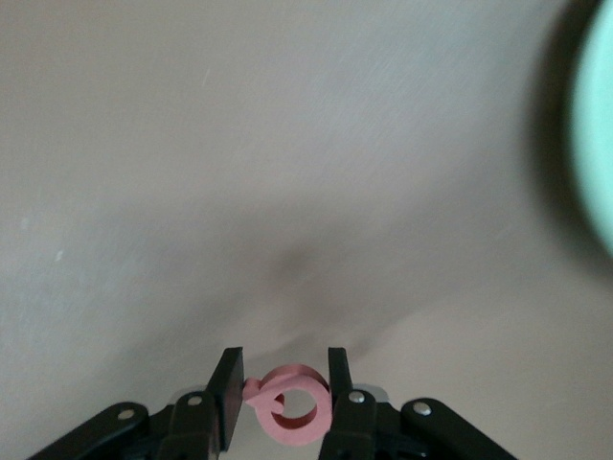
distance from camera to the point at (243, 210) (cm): 18
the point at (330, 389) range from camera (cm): 12
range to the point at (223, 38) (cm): 17
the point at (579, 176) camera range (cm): 16
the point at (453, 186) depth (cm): 18
